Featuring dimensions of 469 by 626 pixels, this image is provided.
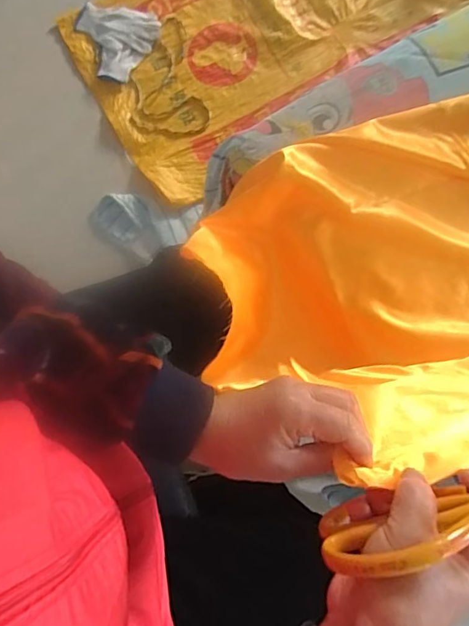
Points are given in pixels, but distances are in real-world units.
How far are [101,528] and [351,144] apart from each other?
515 millimetres

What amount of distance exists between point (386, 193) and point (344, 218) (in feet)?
0.221

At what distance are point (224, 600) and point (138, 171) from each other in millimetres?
816

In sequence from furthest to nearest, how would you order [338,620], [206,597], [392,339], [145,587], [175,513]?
1. [392,339]
2. [175,513]
3. [206,597]
4. [145,587]
5. [338,620]

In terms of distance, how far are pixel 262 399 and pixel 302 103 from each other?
1.505ft

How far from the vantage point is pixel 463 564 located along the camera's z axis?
0.314 metres

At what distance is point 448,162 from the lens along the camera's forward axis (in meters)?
0.624

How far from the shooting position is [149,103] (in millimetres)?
1048

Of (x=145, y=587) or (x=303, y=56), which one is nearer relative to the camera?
(x=145, y=587)

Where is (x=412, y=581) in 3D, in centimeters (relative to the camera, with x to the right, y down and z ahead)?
(9.0, 13.7, 29.3)

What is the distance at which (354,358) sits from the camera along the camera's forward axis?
0.622 m

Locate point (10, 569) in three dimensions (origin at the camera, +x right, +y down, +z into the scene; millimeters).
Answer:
(-80, 86, 172)

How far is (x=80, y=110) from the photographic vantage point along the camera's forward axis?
1046mm

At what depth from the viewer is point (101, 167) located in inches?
40.75

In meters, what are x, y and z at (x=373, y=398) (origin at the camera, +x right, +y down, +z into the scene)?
(0.128, 0.075, 0.507)

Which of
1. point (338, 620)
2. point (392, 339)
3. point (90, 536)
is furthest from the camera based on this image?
point (392, 339)

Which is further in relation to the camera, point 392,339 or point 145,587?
point 392,339

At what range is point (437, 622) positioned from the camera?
0.298 meters

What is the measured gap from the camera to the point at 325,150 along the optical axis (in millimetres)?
600

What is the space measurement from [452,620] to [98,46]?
3.838 ft

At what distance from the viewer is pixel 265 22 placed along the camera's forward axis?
1091 mm

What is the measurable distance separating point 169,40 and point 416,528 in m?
1.116

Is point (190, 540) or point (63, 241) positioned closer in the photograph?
point (190, 540)
